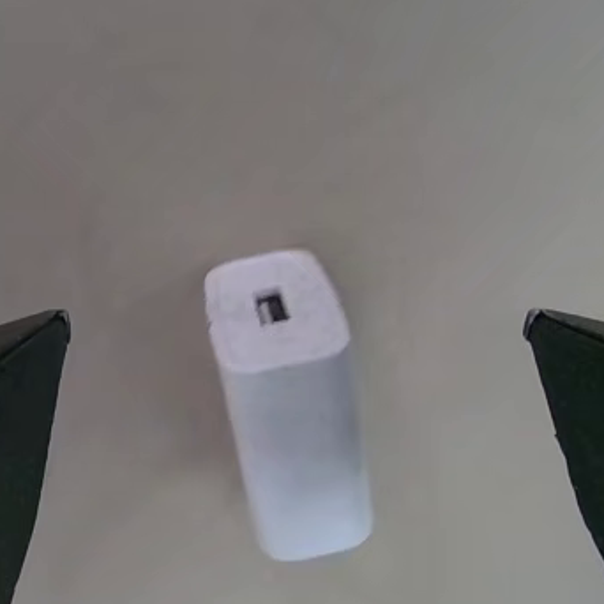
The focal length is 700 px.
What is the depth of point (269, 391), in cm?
9.9
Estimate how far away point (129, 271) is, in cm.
12.0
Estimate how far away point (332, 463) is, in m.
0.108
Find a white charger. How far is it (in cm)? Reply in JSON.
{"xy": [286, 398], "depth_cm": 10.0}
